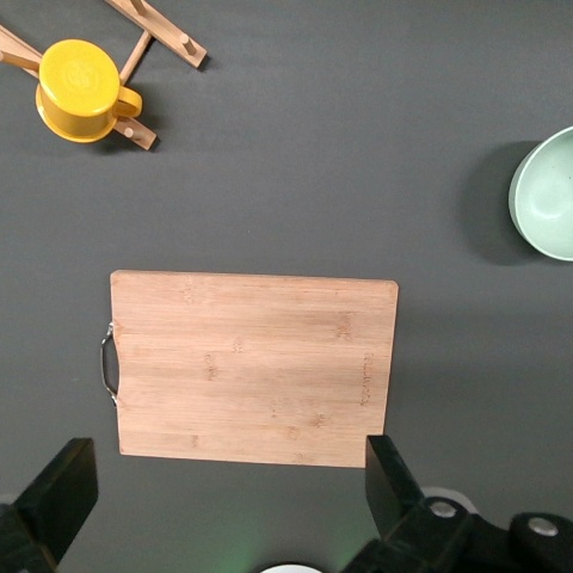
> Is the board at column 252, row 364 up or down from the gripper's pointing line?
Down.
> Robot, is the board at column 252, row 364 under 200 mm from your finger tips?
No.
